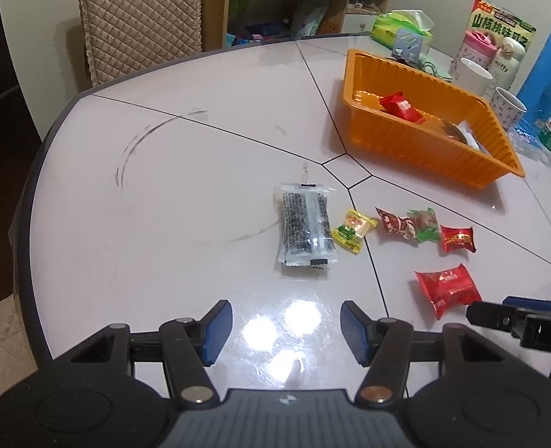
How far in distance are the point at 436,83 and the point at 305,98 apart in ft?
0.773

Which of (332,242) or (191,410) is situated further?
(332,242)

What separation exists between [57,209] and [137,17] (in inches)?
34.45

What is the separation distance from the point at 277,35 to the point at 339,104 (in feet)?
3.362

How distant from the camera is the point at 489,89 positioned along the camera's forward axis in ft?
1.830

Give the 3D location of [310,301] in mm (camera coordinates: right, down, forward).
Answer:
(30, 65, 253)

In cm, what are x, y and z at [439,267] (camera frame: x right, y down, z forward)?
(17.3, 4.6, 28.8)

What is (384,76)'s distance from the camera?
45.1 cm

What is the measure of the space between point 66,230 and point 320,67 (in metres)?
0.494

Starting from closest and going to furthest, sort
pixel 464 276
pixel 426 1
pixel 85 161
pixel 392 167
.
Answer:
pixel 464 276 → pixel 85 161 → pixel 392 167 → pixel 426 1

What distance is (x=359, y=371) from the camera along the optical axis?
0.221 meters

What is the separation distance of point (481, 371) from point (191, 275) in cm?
23.4

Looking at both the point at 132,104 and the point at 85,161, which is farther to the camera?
the point at 132,104

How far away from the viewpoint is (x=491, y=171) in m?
0.335

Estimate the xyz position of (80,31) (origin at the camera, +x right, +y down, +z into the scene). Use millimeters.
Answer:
(-777, -764, 841)

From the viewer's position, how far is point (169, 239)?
272 millimetres

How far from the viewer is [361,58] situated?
440 mm

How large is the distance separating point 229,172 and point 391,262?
193 millimetres

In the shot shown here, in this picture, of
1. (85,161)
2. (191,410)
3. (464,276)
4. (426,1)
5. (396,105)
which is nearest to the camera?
(191,410)

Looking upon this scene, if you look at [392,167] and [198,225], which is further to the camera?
[392,167]

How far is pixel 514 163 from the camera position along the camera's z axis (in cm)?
32.6

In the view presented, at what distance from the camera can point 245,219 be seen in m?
0.294

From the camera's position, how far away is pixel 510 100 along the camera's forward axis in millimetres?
504
